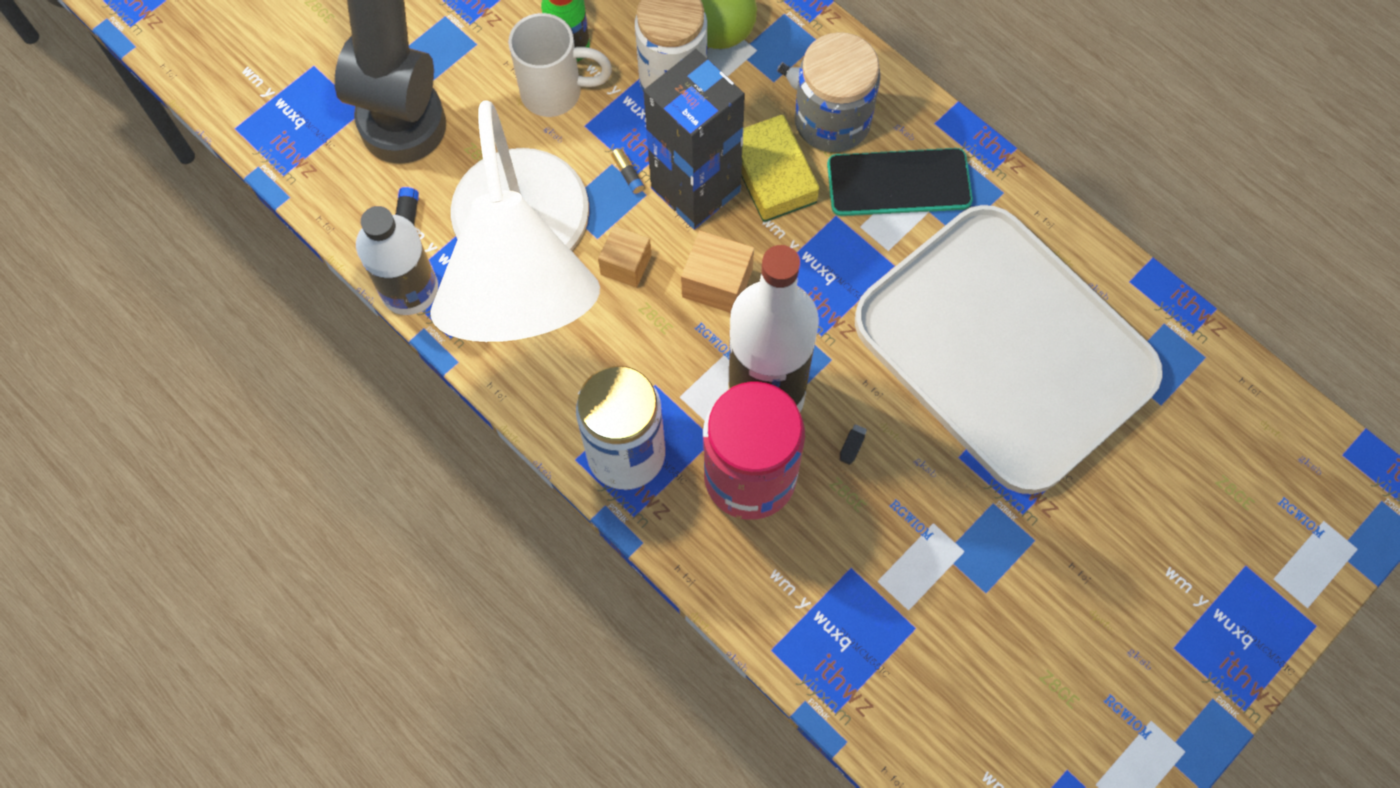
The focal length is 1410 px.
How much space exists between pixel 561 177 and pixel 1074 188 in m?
1.155

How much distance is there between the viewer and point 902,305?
1425 millimetres

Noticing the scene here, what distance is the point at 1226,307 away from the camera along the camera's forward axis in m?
2.248

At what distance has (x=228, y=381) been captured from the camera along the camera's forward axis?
2.212 metres

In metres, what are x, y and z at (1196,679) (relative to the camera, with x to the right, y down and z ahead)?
(0.456, 0.262, 1.296)

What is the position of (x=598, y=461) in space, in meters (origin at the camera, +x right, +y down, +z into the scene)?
(-0.093, 0.062, 1.294)

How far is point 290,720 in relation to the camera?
2030mm

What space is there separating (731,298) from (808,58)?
25.2cm

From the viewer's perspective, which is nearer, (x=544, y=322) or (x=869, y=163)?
(x=544, y=322)

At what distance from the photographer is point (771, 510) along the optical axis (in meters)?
1.329

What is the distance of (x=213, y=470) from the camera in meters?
2.162

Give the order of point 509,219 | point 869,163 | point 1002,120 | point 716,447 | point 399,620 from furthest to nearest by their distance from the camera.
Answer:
point 1002,120, point 399,620, point 869,163, point 716,447, point 509,219

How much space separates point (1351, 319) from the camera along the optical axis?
224.0 centimetres

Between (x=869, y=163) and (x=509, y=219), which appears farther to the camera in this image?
(x=869, y=163)

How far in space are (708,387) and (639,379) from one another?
166mm

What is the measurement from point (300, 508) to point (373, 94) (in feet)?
3.052

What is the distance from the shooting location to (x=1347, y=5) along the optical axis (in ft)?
8.021
